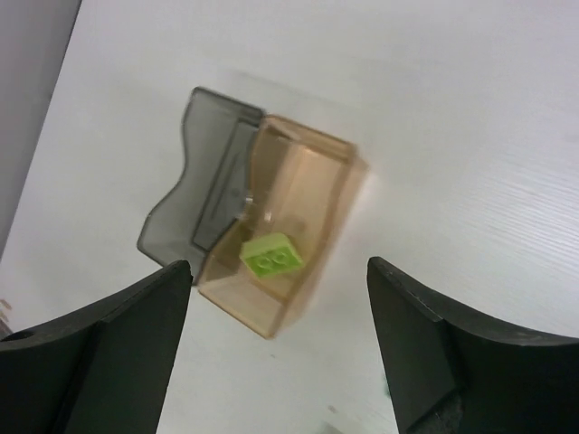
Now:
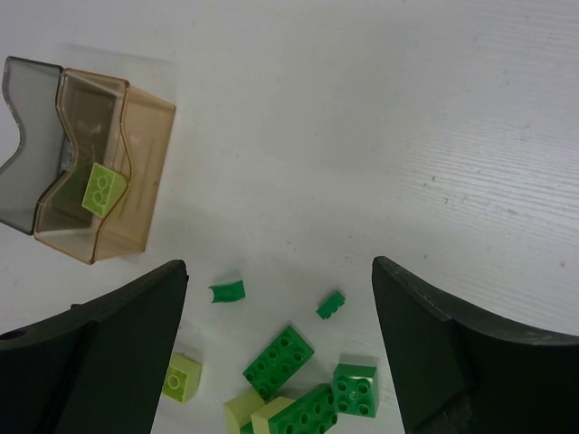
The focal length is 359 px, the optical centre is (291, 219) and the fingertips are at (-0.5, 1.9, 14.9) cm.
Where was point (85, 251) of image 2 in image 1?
[258, 320]
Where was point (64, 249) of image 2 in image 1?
[224, 305]
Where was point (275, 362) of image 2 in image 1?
out of view
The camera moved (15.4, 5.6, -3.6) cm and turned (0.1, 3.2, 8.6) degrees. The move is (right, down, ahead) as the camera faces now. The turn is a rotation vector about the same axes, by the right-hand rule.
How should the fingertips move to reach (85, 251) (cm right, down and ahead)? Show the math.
Match in image 1: (258, 320)
Lens distortion: small
Without the rotation = (258, 320) rotated by (-0.1, -3.2, -8.6) degrees = (253, 327)
Parallax in x = 253 - 85 = 168 px
Pixels from centre = 253 - 291 = -38 px
Depth = (focal length · move right - pixels from centre · move ahead) / parallax = (359 · 15.4 - (-38) · (-3.6)) / 168 = (5528.6 - 136.8) / 168 = 5391.8 / 168 = 32.1 cm
Right of the camera ≈ -18.6 cm
Down from the camera ≈ 2.9 cm
Offset = (right, down, depth) - fingertips = (-18.6, 2.9, 32.1) - (-0.5, 1.9, 14.9) = (-18.1, 1.0, 17.2) cm
Between the fingers? no
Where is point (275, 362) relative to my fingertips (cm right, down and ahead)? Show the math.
Match in image 1: out of view, so can't triangulate
Depth ≈ 30.2 cm
Right of the camera = (x - centre x) · depth / focal length = (275 - 291) · 30.2 / 359 = -1.3 cm
Down from the camera = (y - centre y) · depth / focal length = (362 - 219) · 30.2 / 359 = 12.0 cm
Offset = (right, down, depth) - fingertips = (-1.3, 12.0, 30.2) - (-0.5, 1.9, 14.9) = (-0.8, 10.1, 15.3) cm
Between the fingers? no
